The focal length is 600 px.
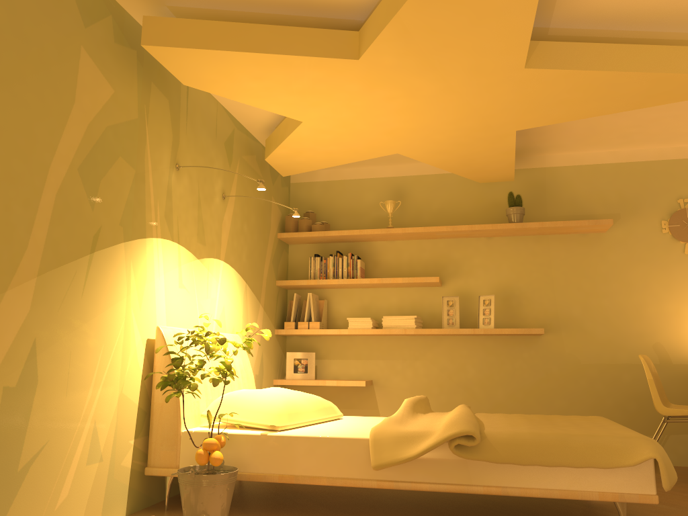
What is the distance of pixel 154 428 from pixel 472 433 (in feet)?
5.05

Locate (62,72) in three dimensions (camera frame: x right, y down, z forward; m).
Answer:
(-1.16, -0.76, 2.45)

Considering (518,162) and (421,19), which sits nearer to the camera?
(421,19)

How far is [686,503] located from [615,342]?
1554 millimetres

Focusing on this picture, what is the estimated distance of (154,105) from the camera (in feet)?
10.3

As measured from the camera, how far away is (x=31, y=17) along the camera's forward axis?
2.29m

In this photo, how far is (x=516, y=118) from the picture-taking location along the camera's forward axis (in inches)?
139

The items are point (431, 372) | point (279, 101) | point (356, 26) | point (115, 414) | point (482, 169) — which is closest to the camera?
point (115, 414)

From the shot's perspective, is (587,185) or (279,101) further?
(587,185)

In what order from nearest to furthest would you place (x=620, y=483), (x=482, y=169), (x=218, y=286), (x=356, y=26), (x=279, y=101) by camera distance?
(x=620, y=483)
(x=356, y=26)
(x=279, y=101)
(x=218, y=286)
(x=482, y=169)

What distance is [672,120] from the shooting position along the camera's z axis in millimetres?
4162

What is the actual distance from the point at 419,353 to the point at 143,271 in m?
2.56

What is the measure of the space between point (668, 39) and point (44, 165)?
308cm

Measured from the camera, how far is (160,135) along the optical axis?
319 centimetres

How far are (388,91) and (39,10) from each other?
1675 mm

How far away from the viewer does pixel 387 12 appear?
2.58m

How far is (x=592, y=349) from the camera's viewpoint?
4549 millimetres

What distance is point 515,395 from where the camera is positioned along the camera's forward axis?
462cm

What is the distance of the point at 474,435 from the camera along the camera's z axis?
2451 mm

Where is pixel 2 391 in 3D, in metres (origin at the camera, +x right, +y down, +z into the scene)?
(-1.20, 0.47, 2.09)

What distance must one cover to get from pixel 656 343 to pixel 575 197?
1265 millimetres

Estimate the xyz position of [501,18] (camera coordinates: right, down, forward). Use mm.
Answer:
(666, -1012, 2517)

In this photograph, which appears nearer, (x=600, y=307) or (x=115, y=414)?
(x=115, y=414)
